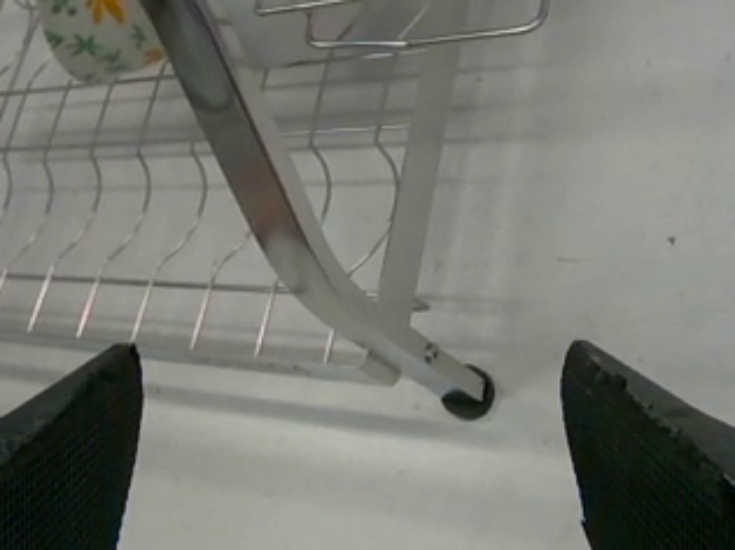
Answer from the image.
How far is pixel (155,450) from me, looking through this camera? Answer in millimeters. Format: JSON

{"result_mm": 472}

Relative to the camera, is pixel (591,15) farther off than pixel (92,399)? Format: JSON

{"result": true}

Find the distance between pixel (344,166) and the camera. Answer in millimeters. Format: JSON

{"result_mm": 475}

